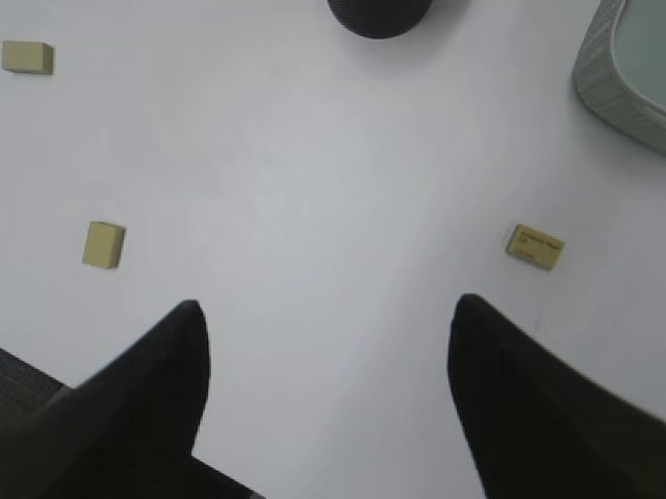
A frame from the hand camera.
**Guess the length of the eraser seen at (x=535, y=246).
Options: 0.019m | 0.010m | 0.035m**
0.035m

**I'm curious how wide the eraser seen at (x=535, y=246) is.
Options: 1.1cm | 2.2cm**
2.2cm

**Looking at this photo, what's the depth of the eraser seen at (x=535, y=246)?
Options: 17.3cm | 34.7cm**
34.7cm

